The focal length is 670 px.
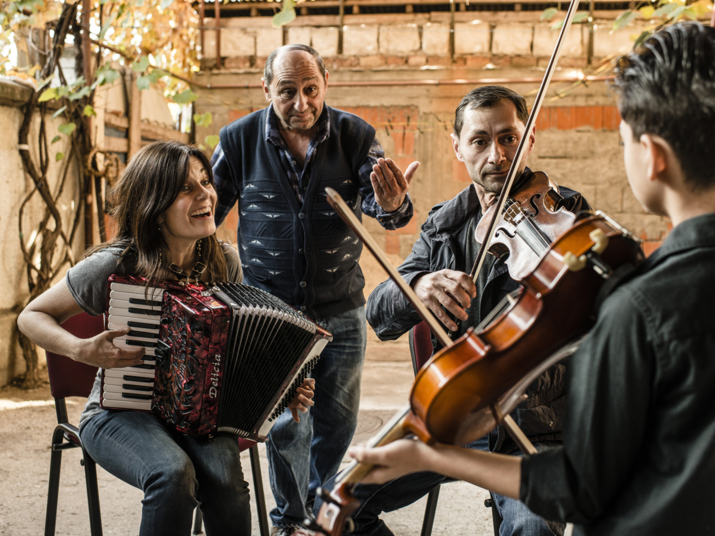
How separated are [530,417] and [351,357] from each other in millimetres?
970

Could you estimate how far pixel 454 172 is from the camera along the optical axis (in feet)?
16.4

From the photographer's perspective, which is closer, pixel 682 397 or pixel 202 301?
pixel 682 397

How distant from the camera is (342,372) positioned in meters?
2.39

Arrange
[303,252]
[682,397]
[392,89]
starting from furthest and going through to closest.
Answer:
[392,89]
[303,252]
[682,397]

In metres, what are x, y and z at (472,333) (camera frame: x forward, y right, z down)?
(0.97, 0.17, 0.09)

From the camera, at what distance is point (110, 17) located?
431 cm

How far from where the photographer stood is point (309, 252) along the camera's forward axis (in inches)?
91.4

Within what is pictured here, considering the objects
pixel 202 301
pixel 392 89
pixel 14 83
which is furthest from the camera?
pixel 392 89

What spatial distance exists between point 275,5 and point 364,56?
831mm

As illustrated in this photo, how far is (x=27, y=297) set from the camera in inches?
159

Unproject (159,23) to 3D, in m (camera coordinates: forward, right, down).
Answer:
(4.76, -1.42, -1.75)

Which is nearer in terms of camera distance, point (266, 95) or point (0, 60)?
point (266, 95)

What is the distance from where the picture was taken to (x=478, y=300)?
172 cm

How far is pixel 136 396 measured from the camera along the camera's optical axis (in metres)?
1.72

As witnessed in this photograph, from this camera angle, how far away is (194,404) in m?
1.66

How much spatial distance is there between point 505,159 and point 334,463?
4.34ft

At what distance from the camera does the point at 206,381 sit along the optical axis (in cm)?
164

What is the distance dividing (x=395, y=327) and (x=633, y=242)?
0.93 metres

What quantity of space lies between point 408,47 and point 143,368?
3939 mm

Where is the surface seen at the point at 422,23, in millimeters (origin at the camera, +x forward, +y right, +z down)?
(5073, 497, -1863)

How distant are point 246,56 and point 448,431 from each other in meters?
4.67
